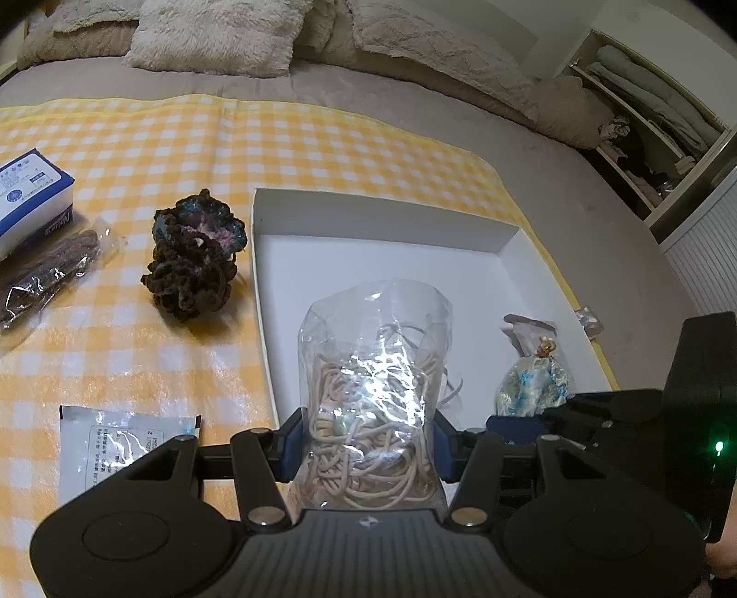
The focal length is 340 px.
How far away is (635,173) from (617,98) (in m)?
0.35

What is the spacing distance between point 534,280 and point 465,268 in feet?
0.29

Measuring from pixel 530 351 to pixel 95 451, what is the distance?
1.180 ft

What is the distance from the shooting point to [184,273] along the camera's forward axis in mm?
194

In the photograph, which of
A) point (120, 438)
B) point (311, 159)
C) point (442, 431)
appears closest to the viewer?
point (442, 431)

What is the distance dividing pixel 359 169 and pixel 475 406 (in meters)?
0.32

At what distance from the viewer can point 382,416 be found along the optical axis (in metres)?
0.13

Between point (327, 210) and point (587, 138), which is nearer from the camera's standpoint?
point (327, 210)

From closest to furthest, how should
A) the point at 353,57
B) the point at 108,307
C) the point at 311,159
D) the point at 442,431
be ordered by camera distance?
the point at 442,431 < the point at 108,307 < the point at 311,159 < the point at 353,57

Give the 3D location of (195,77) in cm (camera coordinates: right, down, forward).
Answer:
(-31.4, -47.1, 43.2)

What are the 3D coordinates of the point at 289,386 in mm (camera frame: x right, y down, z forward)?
(-54, 35, 228)

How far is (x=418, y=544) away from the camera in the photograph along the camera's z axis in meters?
0.05

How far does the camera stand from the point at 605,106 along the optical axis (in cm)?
100.7

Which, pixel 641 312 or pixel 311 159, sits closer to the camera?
pixel 311 159

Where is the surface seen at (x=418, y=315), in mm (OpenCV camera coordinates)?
(22, -9, 150)

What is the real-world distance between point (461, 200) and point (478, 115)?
574 millimetres

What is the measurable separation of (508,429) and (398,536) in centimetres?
17.8

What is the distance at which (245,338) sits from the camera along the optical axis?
23.6 centimetres

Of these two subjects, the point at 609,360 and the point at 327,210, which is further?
the point at 609,360

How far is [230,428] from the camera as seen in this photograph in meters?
0.20

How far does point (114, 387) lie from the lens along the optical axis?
177 millimetres

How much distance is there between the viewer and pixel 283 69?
0.51 metres

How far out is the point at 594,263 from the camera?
564mm
